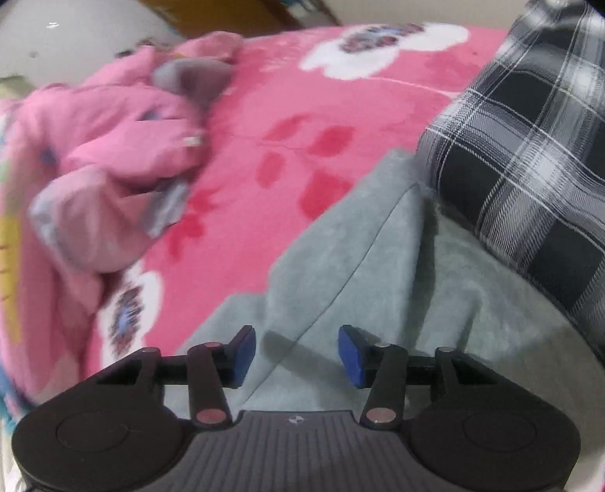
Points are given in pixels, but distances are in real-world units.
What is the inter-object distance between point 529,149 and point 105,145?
0.55m

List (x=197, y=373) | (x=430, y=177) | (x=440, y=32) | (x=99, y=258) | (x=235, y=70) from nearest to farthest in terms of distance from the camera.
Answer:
(x=197, y=373), (x=430, y=177), (x=440, y=32), (x=99, y=258), (x=235, y=70)

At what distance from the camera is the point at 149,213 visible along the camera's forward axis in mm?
441

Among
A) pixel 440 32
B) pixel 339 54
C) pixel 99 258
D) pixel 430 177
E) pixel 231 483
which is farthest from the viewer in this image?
pixel 99 258

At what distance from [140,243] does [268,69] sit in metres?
0.41

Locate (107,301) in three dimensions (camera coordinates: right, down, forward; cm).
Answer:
(-40.2, 10.9, 48.8)

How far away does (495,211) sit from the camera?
0.373ft

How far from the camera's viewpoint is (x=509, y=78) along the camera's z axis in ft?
0.37

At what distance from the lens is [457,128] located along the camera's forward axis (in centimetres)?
12.9

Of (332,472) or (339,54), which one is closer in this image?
(332,472)

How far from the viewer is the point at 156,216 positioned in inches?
17.42

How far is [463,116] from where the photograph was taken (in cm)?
12.9

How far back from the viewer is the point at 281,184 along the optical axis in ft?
1.00

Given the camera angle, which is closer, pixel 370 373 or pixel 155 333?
pixel 370 373

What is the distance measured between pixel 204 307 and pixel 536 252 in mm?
290

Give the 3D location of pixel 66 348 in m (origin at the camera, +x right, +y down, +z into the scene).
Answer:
(-0.520, 0.218, 0.447)

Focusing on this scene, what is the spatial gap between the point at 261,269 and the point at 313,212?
2.75 inches

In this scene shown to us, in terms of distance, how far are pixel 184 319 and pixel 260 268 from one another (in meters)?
0.12

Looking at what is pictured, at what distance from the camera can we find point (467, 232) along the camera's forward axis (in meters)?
0.13

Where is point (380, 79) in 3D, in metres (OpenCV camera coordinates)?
(0.088, -0.191, 0.281)

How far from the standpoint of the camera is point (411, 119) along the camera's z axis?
22.9 cm

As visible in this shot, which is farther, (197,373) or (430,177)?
(430,177)
